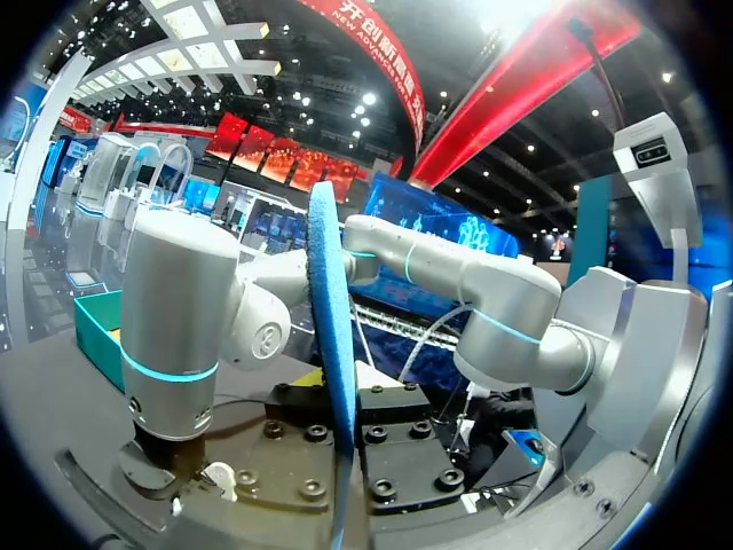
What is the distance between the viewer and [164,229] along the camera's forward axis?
0.116 metres

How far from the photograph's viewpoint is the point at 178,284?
0.122 meters

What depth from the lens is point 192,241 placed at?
128 millimetres

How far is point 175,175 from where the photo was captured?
420.7 cm

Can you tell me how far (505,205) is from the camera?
21.188 feet

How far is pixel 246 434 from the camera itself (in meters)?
0.438

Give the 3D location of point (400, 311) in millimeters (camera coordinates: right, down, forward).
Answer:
(433, 380, 2458)

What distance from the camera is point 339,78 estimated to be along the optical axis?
12.564 ft

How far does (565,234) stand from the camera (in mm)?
5160

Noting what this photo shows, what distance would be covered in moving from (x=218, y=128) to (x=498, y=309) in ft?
27.757

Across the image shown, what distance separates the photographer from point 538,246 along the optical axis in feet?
20.411

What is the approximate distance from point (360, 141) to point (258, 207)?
3.331 metres

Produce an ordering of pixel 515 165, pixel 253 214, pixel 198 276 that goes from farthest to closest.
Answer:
pixel 253 214, pixel 515 165, pixel 198 276

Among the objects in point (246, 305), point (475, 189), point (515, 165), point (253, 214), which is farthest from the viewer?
point (475, 189)

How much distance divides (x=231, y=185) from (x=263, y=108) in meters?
2.422

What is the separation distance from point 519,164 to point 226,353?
668.4cm

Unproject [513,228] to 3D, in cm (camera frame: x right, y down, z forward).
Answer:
(517.6, -151.7, 679.0)

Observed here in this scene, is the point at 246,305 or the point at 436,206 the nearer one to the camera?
the point at 246,305

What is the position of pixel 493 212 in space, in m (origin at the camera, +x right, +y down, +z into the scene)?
(4.374, -1.998, 6.832)

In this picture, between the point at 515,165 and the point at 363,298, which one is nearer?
the point at 363,298

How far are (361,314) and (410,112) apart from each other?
3834mm

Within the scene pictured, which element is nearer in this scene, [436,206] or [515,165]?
[436,206]

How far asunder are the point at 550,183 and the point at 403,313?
18.527 ft
